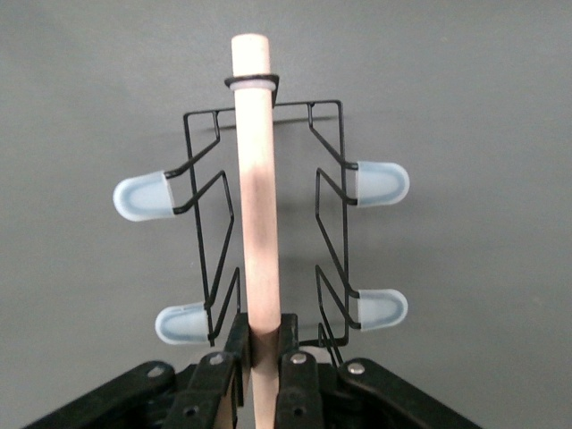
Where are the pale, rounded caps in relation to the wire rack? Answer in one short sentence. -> The caps are on the ends of the wire prongs at the sides of the rack.
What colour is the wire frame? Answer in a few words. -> Black
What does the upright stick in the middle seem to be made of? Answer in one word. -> Wood
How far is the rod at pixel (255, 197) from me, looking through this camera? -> 13.2 centimeters
